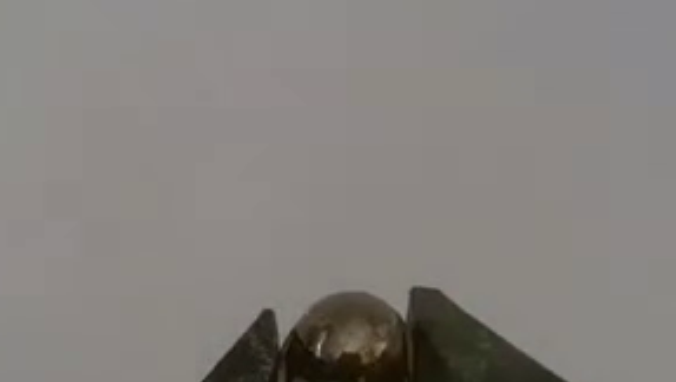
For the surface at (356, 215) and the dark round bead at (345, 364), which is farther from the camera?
surface at (356, 215)
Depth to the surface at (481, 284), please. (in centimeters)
18.7
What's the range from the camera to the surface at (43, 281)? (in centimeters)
17.2
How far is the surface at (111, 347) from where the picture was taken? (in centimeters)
16.8
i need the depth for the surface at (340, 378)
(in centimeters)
9.9
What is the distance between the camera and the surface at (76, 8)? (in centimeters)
20.4
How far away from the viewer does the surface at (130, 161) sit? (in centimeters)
18.8
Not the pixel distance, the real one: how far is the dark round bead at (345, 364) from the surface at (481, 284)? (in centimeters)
9.5
